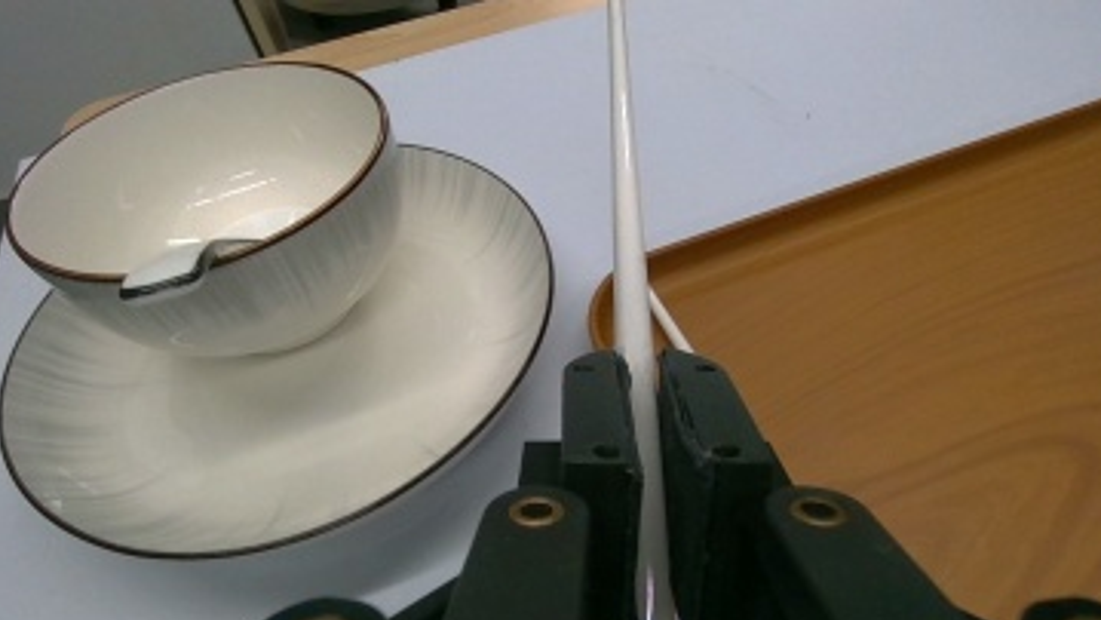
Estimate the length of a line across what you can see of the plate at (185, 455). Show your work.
Physical span ≈ 16.8 cm
Edges: (18, 484), (551, 261)
Span in pixels = √((551 − 18)² + (484 − 261)²) = 578 px
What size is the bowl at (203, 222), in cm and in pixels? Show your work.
Physical span ≈ 11.4 cm
Edges: (10, 210), (400, 210)
Span in pixels = 400 − 10 = 390 px
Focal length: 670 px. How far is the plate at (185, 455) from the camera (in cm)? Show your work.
Distance from the camera = focal length × physical span ÷ span in pixels = 670 × 16.8 ÷ 578 = 19.5 cm
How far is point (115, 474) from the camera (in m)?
0.206
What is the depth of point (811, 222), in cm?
26.1
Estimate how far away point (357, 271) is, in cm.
20.5
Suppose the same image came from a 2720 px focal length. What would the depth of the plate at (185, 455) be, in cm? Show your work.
Distance from the camera = focal length × physical span ÷ span in pixels = 2720 × 16.8 ÷ 578 = 79.1 cm
